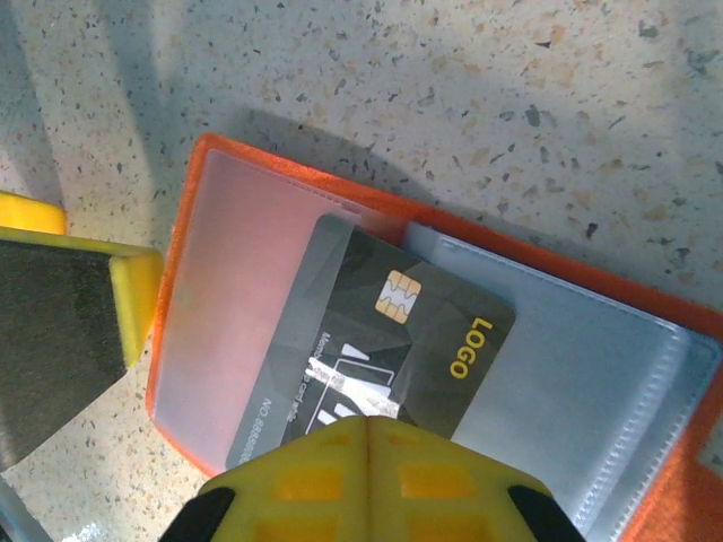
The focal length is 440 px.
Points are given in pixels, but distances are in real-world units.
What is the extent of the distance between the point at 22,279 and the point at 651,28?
14.7cm

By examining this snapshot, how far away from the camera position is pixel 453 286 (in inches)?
4.00

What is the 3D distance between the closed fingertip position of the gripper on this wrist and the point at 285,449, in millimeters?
24

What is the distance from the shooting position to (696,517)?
0.299ft

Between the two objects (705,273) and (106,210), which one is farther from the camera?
(106,210)

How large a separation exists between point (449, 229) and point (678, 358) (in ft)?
0.178

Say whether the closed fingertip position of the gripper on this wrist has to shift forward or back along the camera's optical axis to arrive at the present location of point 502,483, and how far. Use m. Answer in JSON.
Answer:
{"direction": "back", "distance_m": 0.029}

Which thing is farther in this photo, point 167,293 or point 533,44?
point 167,293

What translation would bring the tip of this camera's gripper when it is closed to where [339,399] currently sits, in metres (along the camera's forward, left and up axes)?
(0.022, 0.008, 0.003)

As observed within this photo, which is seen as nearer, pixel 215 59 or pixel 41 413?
pixel 41 413

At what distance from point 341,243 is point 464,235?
0.031 meters

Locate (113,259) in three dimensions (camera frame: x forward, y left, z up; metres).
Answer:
(0.116, 0.066, 0.004)

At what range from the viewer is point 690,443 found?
8.8cm

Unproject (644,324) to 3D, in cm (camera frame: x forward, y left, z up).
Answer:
(8.7, -5.6, -1.0)

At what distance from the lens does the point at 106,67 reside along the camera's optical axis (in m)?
0.176

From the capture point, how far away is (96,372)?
0.393ft

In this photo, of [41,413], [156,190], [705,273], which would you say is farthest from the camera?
[156,190]

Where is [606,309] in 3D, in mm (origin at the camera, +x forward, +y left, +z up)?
(90, -50, -7)

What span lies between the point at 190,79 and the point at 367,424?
0.440 feet

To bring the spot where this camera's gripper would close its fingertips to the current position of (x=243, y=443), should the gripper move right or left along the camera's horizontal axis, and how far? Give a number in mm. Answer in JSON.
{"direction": "left", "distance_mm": 37}

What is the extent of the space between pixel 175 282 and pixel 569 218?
0.383ft

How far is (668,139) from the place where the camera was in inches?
3.56

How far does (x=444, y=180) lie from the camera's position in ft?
0.372

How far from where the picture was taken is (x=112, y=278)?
11.7cm

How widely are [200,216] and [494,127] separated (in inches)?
3.49

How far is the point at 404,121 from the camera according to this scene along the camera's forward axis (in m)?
0.118

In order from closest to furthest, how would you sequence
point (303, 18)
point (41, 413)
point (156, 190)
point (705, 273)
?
1. point (705, 273)
2. point (41, 413)
3. point (303, 18)
4. point (156, 190)
